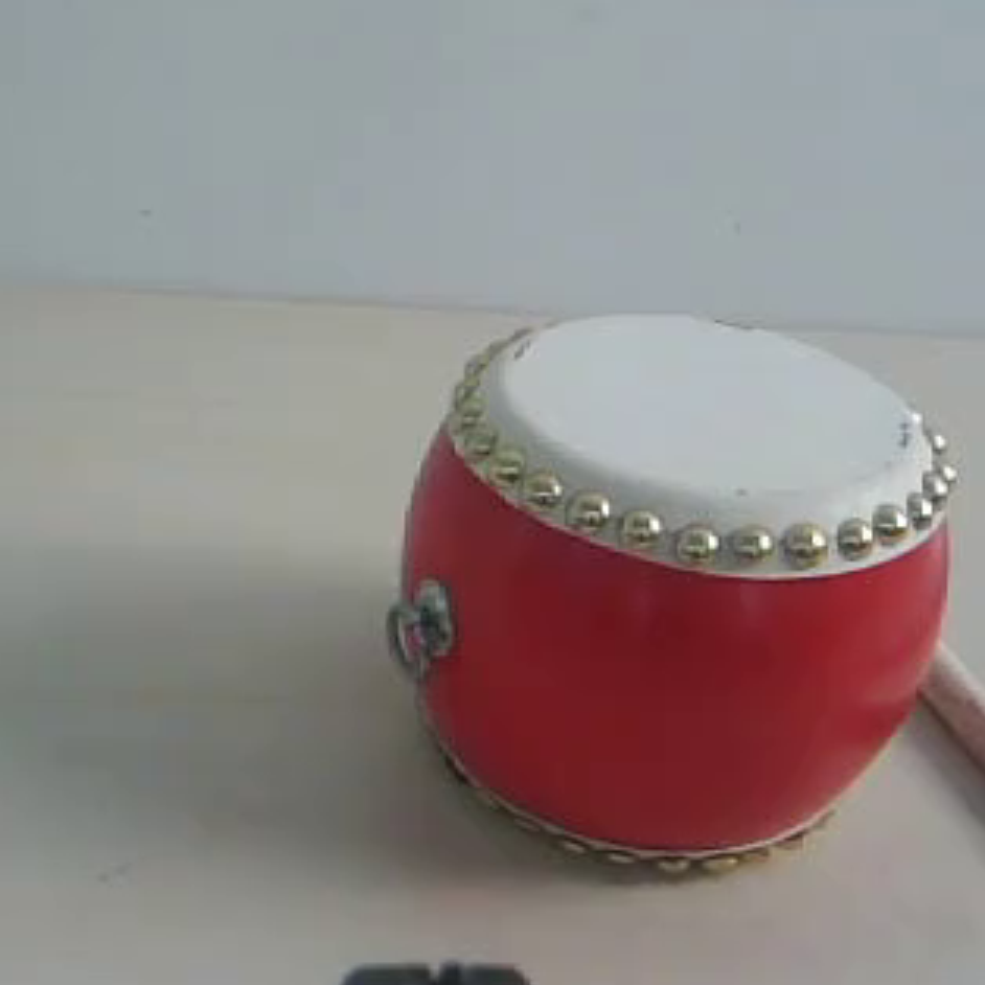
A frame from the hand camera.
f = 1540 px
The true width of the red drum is 13.3 centimetres.
